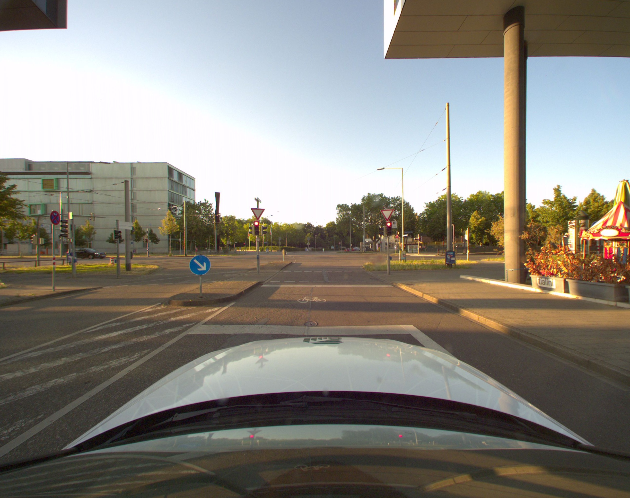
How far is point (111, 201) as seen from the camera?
2700 inches

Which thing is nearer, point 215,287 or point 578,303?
point 578,303

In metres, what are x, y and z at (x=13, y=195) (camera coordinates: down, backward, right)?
(-5.19, -23.64, -30.64)

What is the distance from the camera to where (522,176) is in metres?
9.19

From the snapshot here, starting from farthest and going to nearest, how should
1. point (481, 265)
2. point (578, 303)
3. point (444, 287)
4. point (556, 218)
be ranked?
1. point (556, 218)
2. point (481, 265)
3. point (444, 287)
4. point (578, 303)

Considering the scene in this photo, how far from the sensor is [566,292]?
6660 mm

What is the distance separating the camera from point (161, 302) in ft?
23.5

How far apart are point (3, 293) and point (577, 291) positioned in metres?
19.2

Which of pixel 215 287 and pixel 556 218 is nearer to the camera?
pixel 215 287

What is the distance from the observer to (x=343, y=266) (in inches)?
783

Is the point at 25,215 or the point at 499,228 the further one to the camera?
the point at 25,215

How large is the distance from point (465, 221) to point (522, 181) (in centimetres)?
6386

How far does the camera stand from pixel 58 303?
7.64 metres

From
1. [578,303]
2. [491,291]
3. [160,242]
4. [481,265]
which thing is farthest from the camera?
[160,242]

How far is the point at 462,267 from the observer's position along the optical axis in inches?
671

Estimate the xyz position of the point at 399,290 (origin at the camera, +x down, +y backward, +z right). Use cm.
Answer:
(159, -892, 302)

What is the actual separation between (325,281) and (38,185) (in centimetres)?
10145

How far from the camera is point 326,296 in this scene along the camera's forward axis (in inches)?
309

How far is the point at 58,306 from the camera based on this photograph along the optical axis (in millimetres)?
7132

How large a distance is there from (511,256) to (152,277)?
747 inches

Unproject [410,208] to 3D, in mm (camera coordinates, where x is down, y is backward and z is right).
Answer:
(-9608, -58456, 22638)

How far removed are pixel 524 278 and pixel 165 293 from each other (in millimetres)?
13950

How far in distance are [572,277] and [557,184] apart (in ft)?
77.2
